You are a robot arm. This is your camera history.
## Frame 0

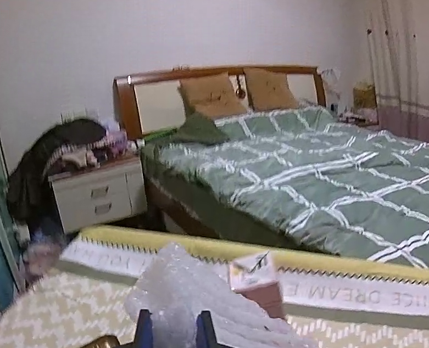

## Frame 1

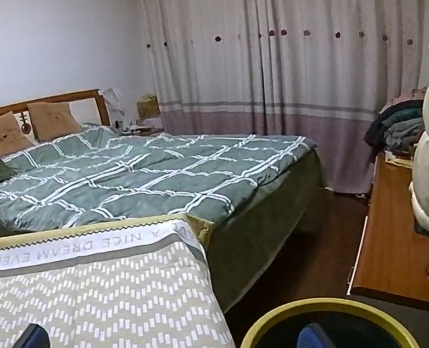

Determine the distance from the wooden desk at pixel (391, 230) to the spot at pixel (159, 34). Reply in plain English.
It comes to 3.3 m.

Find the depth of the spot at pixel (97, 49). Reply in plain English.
That's 3.2 m.

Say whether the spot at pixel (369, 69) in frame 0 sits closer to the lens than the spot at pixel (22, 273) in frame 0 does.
No

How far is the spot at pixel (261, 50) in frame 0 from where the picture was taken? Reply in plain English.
It's roughly 2.8 m from the lens.

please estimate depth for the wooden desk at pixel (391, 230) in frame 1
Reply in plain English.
Its depth is about 0.9 m.

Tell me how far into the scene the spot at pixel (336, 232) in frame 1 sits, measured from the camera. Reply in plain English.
It's 2.3 m away.

